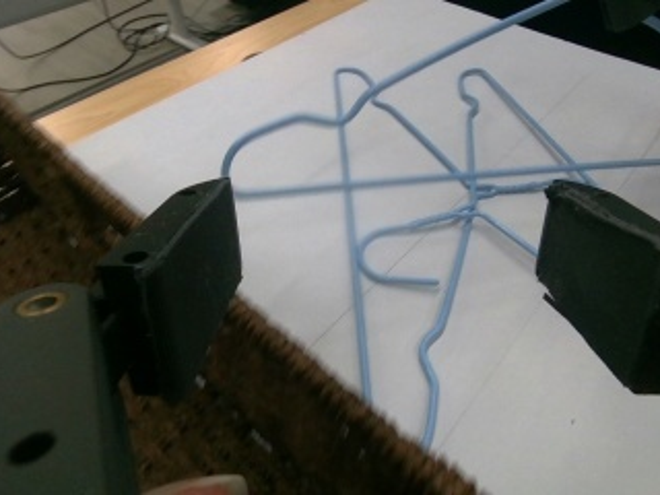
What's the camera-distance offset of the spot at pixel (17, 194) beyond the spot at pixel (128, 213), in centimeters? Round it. Just about 16 centimetres.
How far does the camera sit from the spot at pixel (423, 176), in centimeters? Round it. Its depth is about 36 centimetres.
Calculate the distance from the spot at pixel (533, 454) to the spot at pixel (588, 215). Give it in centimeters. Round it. About 19 centimetres, straight-line.
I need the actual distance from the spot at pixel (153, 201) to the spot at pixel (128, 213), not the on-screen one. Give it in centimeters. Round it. About 18 centimetres.
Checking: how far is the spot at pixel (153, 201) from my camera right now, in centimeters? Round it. I'd estimate 36 centimetres.
